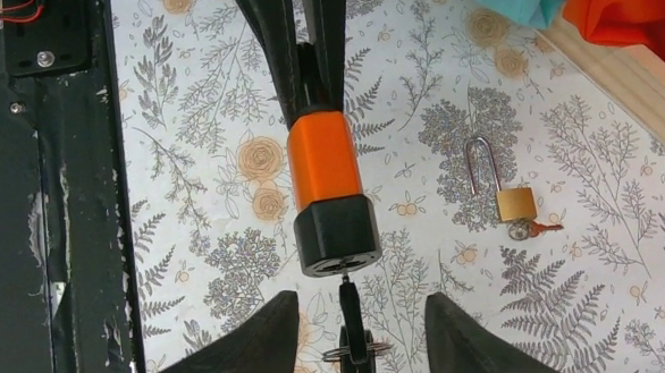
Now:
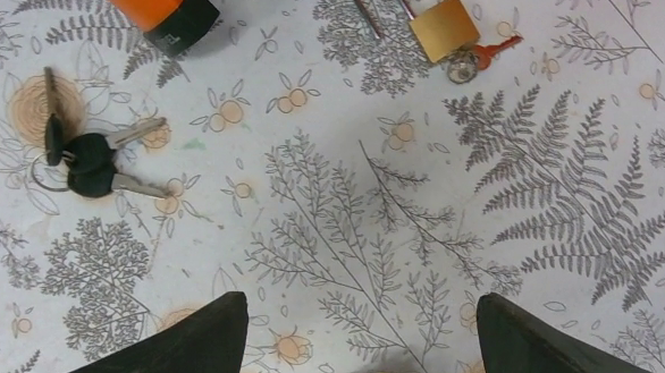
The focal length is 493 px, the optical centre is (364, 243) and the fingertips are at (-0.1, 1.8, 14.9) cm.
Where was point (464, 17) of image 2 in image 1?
[531, 201]
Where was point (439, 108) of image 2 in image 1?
[496, 249]
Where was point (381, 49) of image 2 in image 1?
[473, 200]
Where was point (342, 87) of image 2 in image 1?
[440, 213]
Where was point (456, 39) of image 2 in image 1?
[521, 212]
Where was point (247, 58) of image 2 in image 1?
[390, 174]
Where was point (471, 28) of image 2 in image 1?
[533, 210]
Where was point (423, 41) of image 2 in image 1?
[501, 206]
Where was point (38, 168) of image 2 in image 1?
[238, 188]
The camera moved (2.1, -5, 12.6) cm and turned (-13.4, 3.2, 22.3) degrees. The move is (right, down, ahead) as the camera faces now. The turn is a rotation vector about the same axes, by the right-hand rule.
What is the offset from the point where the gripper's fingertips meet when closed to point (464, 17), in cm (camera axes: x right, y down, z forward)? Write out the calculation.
Same point in image 1: (531, 201)
Lens distortion: small
With the camera's turn undone = (531, 201) rotated by (13.4, -3.2, -22.3) degrees = (458, 25)
Parallax in y = 25 − 17 = 8 px, too small to triangulate
Estimated depth ≈ 25.7 cm
Right of the camera = (x − centre x) × depth ÷ focal length = (464 − 364) × 25.7 ÷ 493 = 5.2 cm
Down from the camera = (y − centre y) × depth ÷ focal length = (17 − 243) × 25.7 ÷ 493 = -11.8 cm
From the fingertips = (right, down, depth) − fingertips = (5.2, -11.8, 25.7) − (-0.1, 1.8, 14.9) = (5.3, -13.6, 10.8) cm
Between the fingers? no
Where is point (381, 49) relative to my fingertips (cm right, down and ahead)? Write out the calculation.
Same point in image 1: (473, 200)
Lens distortion: small
With the camera's turn undone = (473, 200) rotated by (13.4, -3.2, -22.3) degrees = (402, 47)
Parallax in x = 402 − 381 = 21 px
Pixels from centre = 402 − 364 = 38 px
Depth = (focal length × move right − pixels from centre × move ahead) ÷ parallax = (493 × 2.1 − 38 × 12.6) ÷ 21 = (1035.3 − 478.8) ÷ 21 = 556.5 ÷ 21 = 26.5 cm
Right of the camera = (x − centre x) × depth ÷ focal length = (381 − 364) × 26.5 ÷ 493 = 0.9 cm
Down from the camera = (y − centre y) × depth ÷ focal length = (49 − 243) × 26.5 ÷ 493 = -10.4 cm
From the fingertips = (right, down, depth) − fingertips = (0.9, -10.4, 26.5) − (-0.1, 1.8, 14.9) = (1.0, -12.2, 11.6) cm
Between the fingers? no
